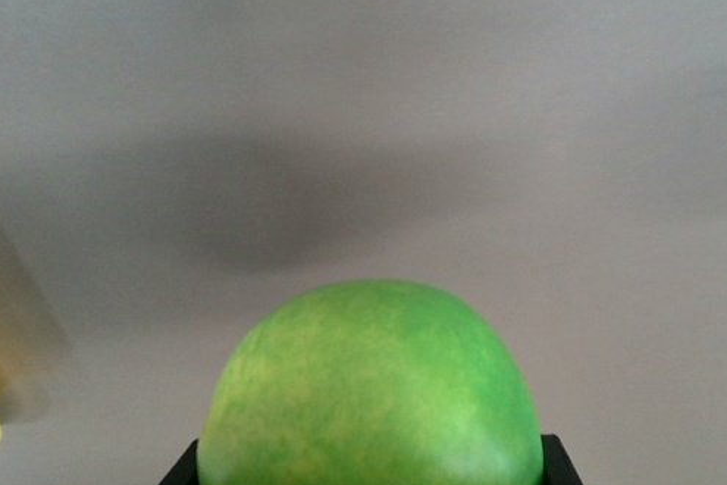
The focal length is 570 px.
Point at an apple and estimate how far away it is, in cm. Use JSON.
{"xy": [370, 454], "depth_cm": 10.8}
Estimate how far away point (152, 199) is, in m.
0.329
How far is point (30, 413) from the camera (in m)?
0.435
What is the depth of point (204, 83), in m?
0.291
